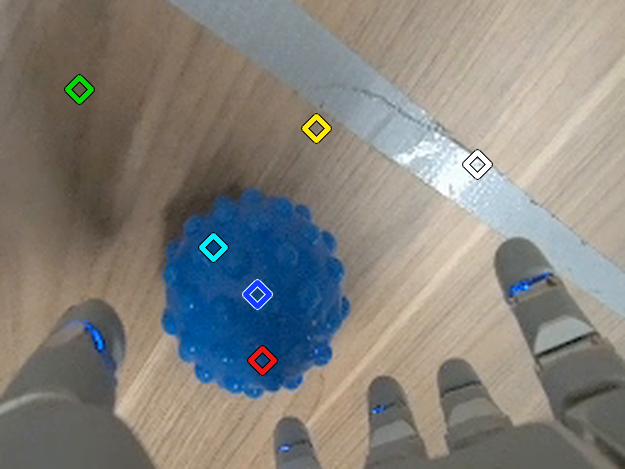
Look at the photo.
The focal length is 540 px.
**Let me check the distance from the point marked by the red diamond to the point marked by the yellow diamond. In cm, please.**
It's about 7.7 cm.

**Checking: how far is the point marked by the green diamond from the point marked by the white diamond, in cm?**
Best guess: 15.4 cm.

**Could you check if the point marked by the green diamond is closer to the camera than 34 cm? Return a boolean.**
True

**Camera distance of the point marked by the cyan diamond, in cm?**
The depth is 15.9 cm.

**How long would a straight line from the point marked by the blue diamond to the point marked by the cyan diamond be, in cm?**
I get 1.9 cm.

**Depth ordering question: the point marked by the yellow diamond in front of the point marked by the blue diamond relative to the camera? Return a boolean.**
False

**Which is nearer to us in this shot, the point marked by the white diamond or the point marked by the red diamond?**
Looks like the point marked by the red diamond.

